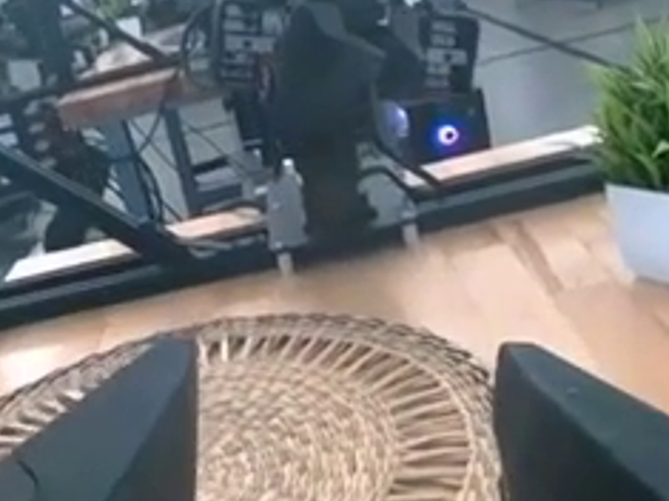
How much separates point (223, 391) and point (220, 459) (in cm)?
7.8

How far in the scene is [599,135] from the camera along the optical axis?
619 mm

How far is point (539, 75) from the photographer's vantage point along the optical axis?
3.947 m

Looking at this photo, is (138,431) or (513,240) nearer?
(138,431)

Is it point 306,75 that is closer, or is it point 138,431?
point 138,431

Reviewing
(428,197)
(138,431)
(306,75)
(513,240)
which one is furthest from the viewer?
(428,197)

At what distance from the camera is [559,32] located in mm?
4456

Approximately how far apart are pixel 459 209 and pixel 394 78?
24.1cm

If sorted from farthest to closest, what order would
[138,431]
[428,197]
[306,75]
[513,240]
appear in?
[428,197] > [513,240] > [306,75] > [138,431]

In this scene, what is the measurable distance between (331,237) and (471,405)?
298mm

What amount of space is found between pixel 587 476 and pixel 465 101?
592mm

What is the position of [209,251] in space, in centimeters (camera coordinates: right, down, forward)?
(-11.2, 0.1, 81.0)

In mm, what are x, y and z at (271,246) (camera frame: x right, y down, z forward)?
(-56, -4, 799)

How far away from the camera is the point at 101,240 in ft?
3.283

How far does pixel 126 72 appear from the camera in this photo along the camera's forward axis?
234.7 cm

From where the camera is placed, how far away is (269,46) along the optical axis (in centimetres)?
59.6

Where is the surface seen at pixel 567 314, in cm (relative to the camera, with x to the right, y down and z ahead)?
(14.9, 4.1, 61.4)

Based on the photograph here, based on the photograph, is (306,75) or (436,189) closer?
(306,75)

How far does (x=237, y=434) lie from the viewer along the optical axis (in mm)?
546

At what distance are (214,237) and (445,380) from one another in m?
0.355

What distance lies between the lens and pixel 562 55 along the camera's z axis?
4.178m

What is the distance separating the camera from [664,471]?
7.5 centimetres
